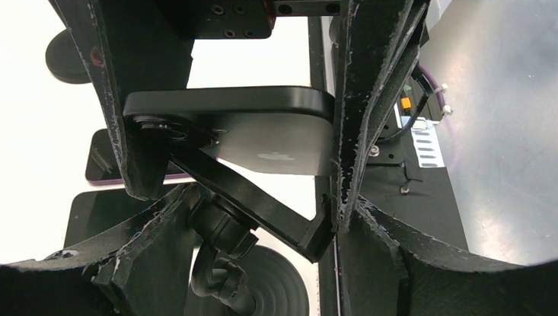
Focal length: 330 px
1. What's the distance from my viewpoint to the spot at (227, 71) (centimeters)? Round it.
It's 45 cm away.
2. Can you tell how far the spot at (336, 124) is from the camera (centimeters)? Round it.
Around 9 cm.
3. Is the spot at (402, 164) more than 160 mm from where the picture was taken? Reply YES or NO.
YES.
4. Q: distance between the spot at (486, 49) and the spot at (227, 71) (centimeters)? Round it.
About 37 cm, straight-line.
